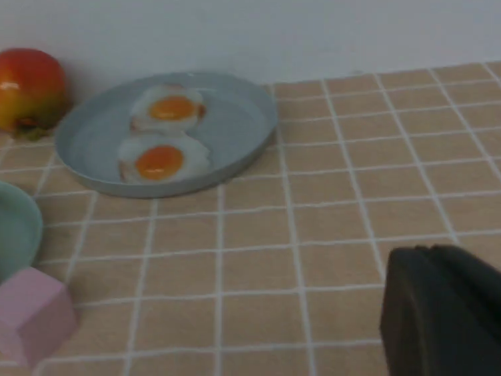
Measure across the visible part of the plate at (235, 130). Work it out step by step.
True size: about 18.4 cm
Edge pixels: (59, 155), (277, 114)
Size in pixels = sqrt((277 - 59)^2 + (155 - 114)^2) = 222 px
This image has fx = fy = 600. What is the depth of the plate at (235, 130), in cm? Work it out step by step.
Depth = focal length * true size / size in pixels = 600 * 18.4 / 222 = 49.7 cm
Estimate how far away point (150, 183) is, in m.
0.439
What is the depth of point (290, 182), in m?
0.444
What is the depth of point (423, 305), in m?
0.091
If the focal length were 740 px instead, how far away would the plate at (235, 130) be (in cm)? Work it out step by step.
Depth = focal length * true size / size in pixels = 740 * 18.4 / 222 = 61.3 cm
